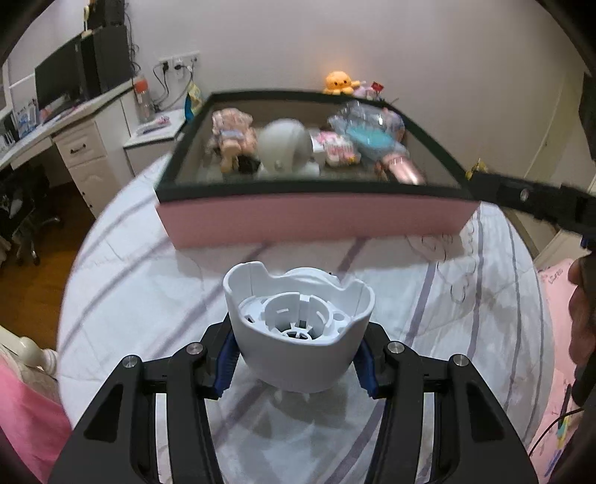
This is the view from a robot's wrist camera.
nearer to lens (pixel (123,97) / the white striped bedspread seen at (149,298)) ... the white striped bedspread seen at (149,298)
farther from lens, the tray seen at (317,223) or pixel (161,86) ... pixel (161,86)
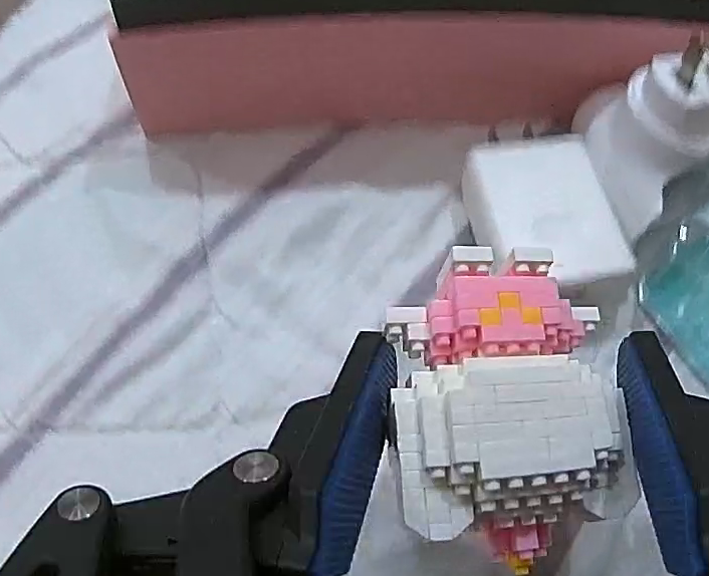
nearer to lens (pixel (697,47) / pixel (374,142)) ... pixel (697,47)
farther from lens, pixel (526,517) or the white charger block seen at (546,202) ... the white charger block seen at (546,202)
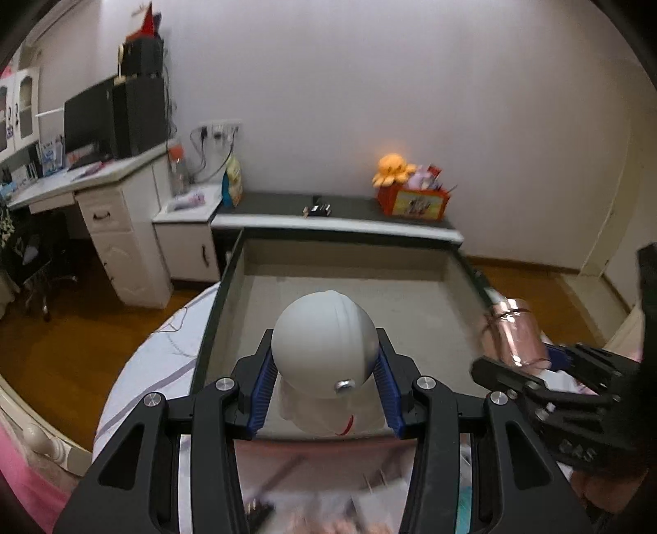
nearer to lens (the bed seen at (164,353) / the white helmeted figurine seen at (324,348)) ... the white helmeted figurine
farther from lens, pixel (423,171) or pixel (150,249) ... pixel (423,171)
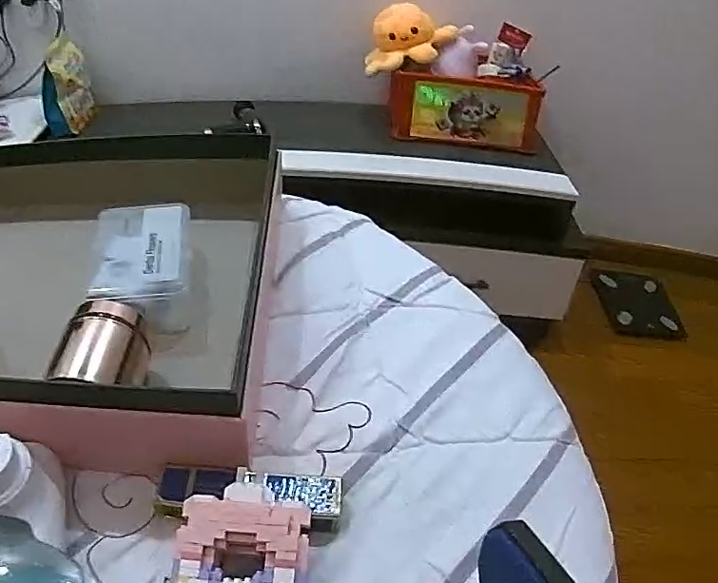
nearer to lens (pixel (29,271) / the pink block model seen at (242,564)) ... the pink block model seen at (242,564)
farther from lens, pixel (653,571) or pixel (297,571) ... pixel (653,571)
